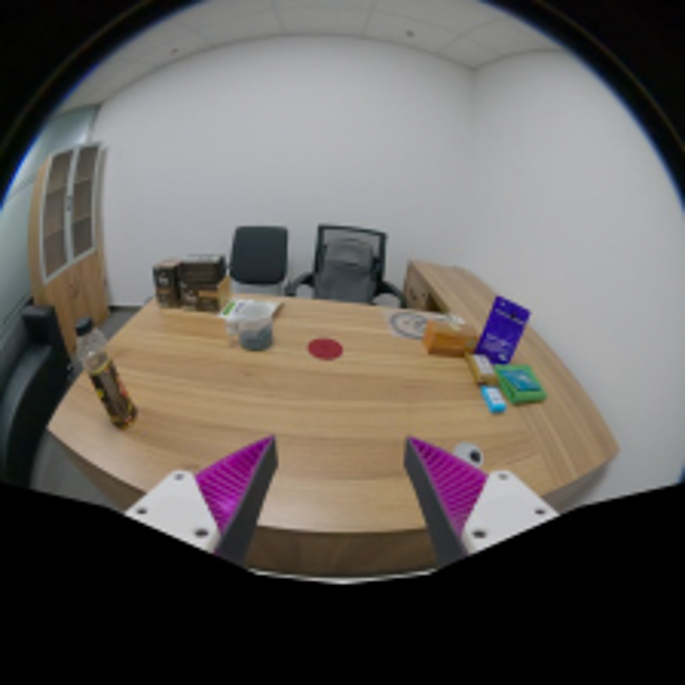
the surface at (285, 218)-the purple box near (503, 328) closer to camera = purple box near (503, 328)
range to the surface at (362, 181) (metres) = 1.67
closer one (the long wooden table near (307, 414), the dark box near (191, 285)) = long wooden table
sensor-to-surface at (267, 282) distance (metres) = 1.68
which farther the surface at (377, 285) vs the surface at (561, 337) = surface at (377, 285)
